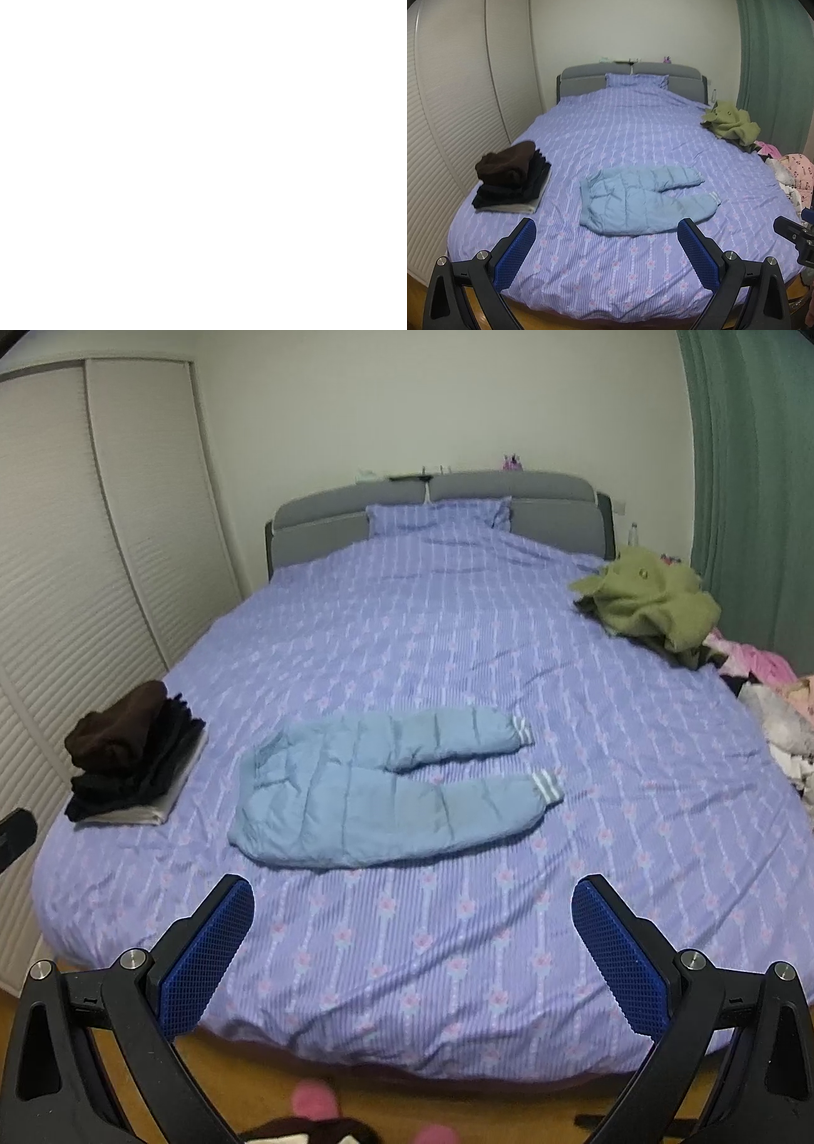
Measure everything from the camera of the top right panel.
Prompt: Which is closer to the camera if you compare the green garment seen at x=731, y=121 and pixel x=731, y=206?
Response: pixel x=731, y=206

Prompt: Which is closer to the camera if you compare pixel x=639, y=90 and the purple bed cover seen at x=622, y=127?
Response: the purple bed cover seen at x=622, y=127

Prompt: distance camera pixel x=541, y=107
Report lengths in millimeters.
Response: approx. 2501 millimeters

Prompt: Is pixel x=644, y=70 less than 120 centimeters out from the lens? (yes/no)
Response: no

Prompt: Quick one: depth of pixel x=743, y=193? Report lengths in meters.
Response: approx. 0.582 meters

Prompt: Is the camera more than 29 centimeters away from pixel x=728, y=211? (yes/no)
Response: yes

